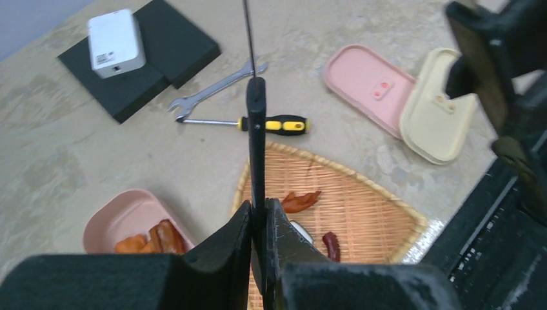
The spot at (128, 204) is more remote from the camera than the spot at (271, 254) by 29.0 centimetres.
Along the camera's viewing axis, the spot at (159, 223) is 34.9 centimetres out.
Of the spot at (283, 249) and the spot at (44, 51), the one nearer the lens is the spot at (283, 249).
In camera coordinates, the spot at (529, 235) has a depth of 35.2 centimetres.
